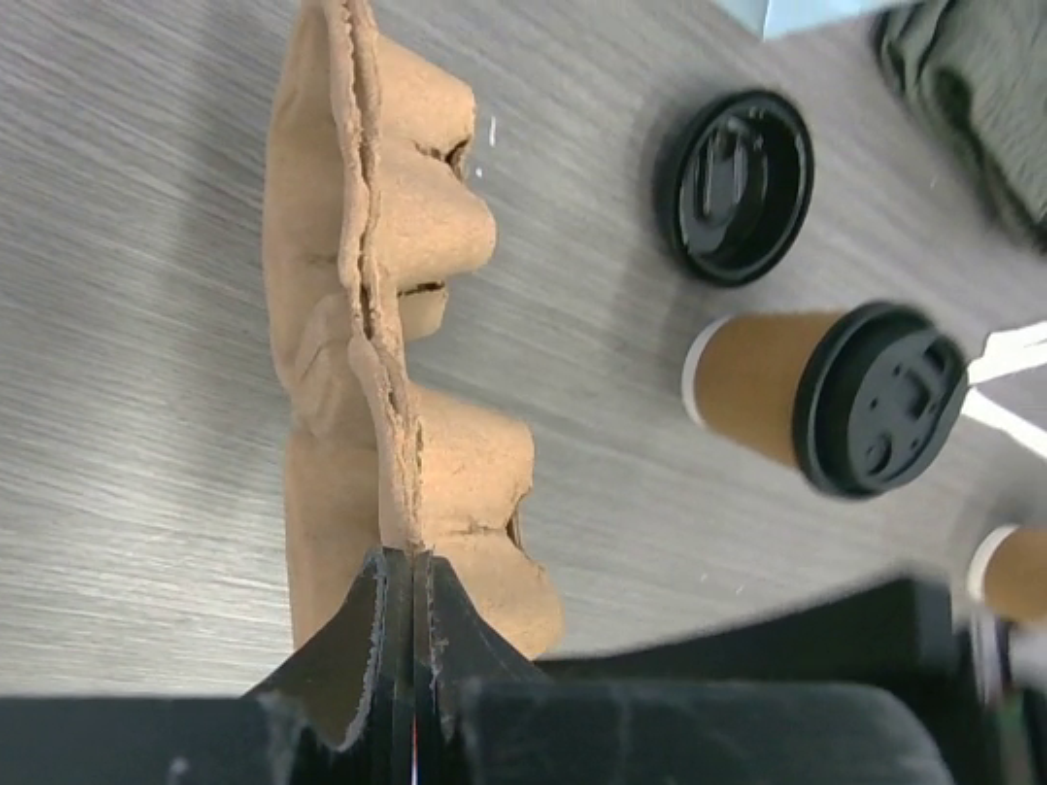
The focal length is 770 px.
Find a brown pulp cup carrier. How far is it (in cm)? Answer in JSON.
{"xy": [397, 465], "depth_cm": 15.6}
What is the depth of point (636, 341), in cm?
38.0
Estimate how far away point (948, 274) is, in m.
0.47
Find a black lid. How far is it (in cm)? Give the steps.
Location: (733, 179)
Endpoints: (715, 101), (759, 276)
Span in the image = √((759 - 715)² + (276 - 101)²) = 180 px
True span ≈ 8.7 cm
Depth = focal length × true span / span in the image = 770 × 8.7 / 180 = 37.2 cm
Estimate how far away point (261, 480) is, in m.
0.32
